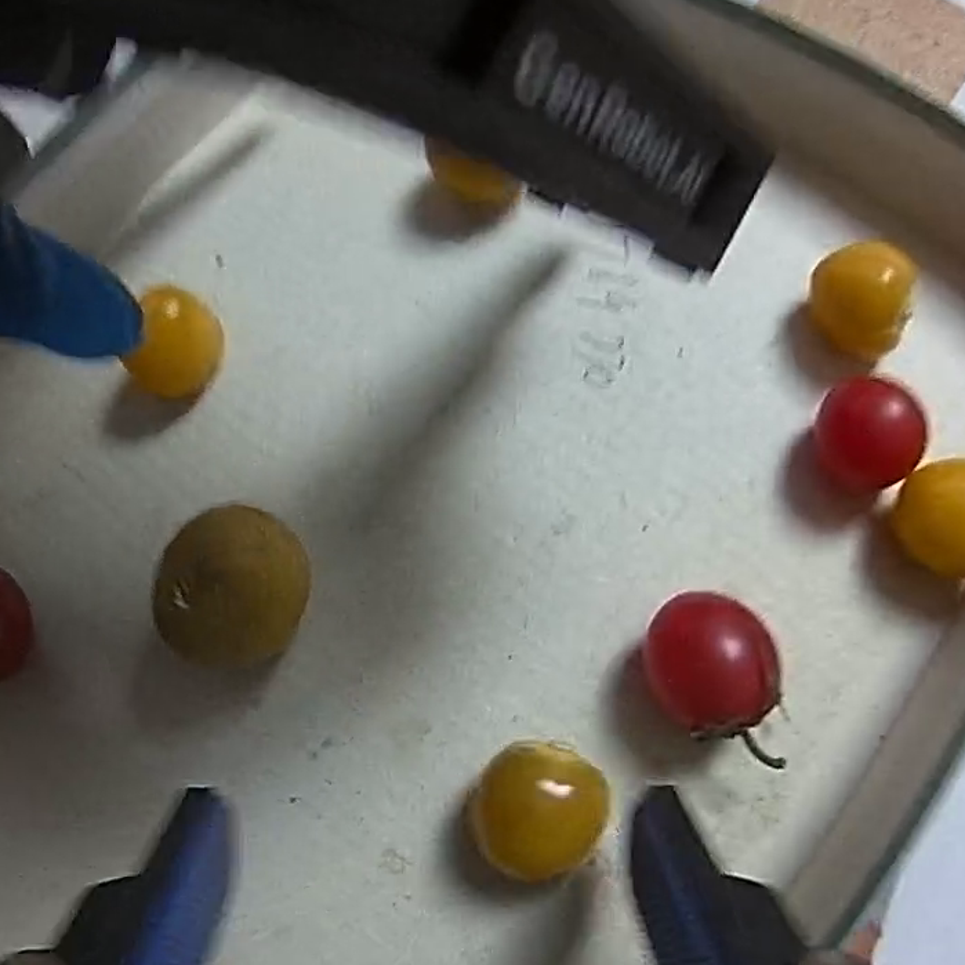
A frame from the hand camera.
From the camera's view, which way should the yellow fruit at (534,812) be slid if it is meant to get closer to the yellow cherry tomato at (949,514) sideways: left or right?
=> right
Which side border of the image, left or right, has less space between it and the yellow cherry tomato at (949,514)?
=> right
If you rotated this photo by 180 degrees, would the yellow fruit at (534,812) be the higher of the two, compared with the yellow cherry tomato at (949,514)?
=> yes
Treating the image as a 2D array with row 0 at the bottom, is the yellow cherry tomato at (949,514) in a higher-numbered row than the yellow fruit at (534,812)?
=> yes
